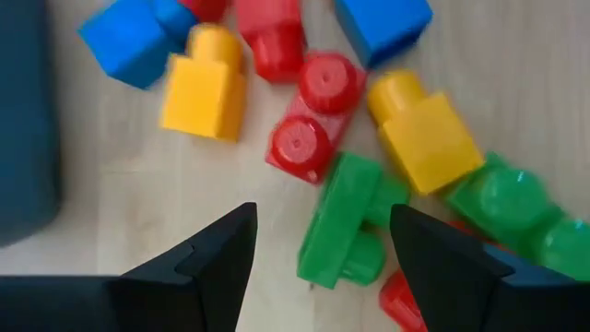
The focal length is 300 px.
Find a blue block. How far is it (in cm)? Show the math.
Pixel: (132, 45)
Edges: (100, 65), (159, 25)
Apparent size = √((159 - 100)² + (65 - 25)²) = 71 px
Physical size ≈ 3.8 cm
Distance = focal length · physical size / apparent size = 300 · 3.8 / 71 = 16.1 cm
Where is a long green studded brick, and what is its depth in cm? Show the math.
Pixel: (343, 250)
Edges: (329, 288), (377, 163)
Apparent size = √((377 - 329)² + (288 - 163)²) = 134 px
Physical size ≈ 6.1 cm
Distance = focal length · physical size / apparent size = 300 · 6.1 / 134 = 13.7 cm
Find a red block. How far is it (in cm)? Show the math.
Pixel: (306, 136)
Edges: (289, 172), (343, 57)
Apparent size = √((343 - 289)² + (172 - 57)²) = 127 px
Physical size ≈ 5.7 cm
Distance = focal length · physical size / apparent size = 300 · 5.7 / 127 = 13.5 cm
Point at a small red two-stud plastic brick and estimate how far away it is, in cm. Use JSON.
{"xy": [398, 304], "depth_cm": 13.9}
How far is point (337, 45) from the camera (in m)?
0.168
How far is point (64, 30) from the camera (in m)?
0.193
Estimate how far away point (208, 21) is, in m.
0.167
